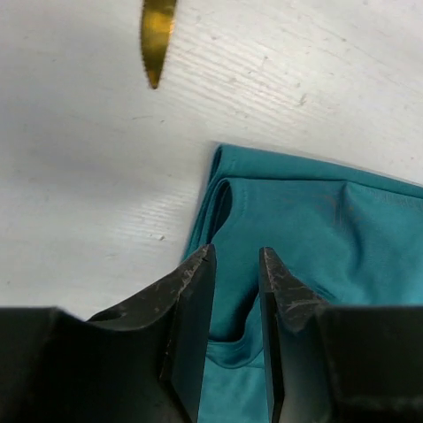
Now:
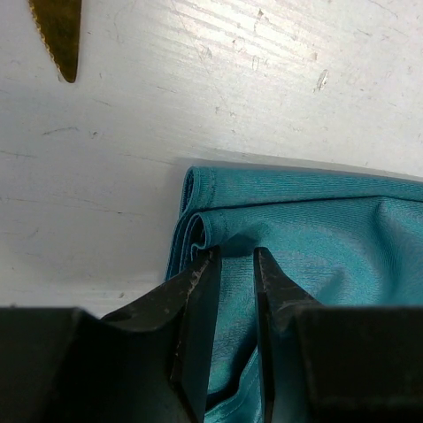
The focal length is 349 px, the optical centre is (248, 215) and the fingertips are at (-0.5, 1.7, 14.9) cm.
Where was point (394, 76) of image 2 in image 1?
[350, 101]
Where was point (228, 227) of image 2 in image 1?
[245, 193]
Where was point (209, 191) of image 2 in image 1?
[232, 163]
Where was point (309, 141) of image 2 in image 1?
[295, 138]
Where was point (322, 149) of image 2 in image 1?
[304, 144]
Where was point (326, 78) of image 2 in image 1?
[305, 98]
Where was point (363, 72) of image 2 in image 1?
[329, 96]
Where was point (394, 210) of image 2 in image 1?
[356, 192]
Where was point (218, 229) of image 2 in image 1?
[238, 193]
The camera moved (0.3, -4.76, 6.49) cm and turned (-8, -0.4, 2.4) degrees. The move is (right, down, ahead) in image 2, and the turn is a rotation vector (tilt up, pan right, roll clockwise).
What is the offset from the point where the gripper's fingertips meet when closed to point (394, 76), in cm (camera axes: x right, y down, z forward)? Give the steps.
In image 1: (350, 101)
Lens distortion: small
With the camera's turn undone = (350, 101) rotated by (8, 0.4, -2.4) degrees = (353, 39)
Parallax in x = 353 - 394 = -41 px
Pixels from centre = 353 - 248 = 105 px
Depth = (focal length · move right - pixels from centre · move ahead) / parallax = (349 · 0.3 - 105 · 6.49) / (-41) = (104.7 - 681.45) / (-41) = -576.75 / (-41) = 14.1 cm
Right of the camera = (x - centre x) · depth / focal length = (394 - 248) · 14.1 / 349 = 5.9 cm
Down from the camera = (y - centre y) · depth / focal length = (76 - 215) · 14.1 / 349 = -5.6 cm
From the fingertips = (right, down, depth) - fingertips = (5.9, -5.6, 14.1) - (-0.5, 1.7, 14.9) = (6.4, -7.3, -0.8) cm
Is that point where the fingertips would close? no
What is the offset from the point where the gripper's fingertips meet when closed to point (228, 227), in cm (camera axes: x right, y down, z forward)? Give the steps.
In image 1: (245, 193)
Lens distortion: small
With the camera's turn undone = (245, 193) rotated by (8, 0.4, -2.4) degrees = (245, 143)
Parallax in y = 143 - 227 = -84 px
Pixels from centre = 143 - 215 = -72 px
Depth = (focal length · move down - pixels from centre · move ahead) / parallax = (349 · (-4.76) - (-72) · 6.49) / (-84) = (-1661.24 - (-467.28)) / (-84) = -1193.96 / (-84) = 14.2 cm
Right of the camera = (x - centre x) · depth / focal length = (228 - 248) · 14.2 / 349 = -0.8 cm
Down from the camera = (y - centre y) · depth / focal length = (227 - 215) · 14.2 / 349 = 0.5 cm
From the fingertips = (right, down, depth) - fingertips = (-0.8, 0.5, 14.2) - (-0.5, 1.7, 14.9) = (-0.3, -1.2, -0.7) cm
Is that point where the fingertips would close? maybe
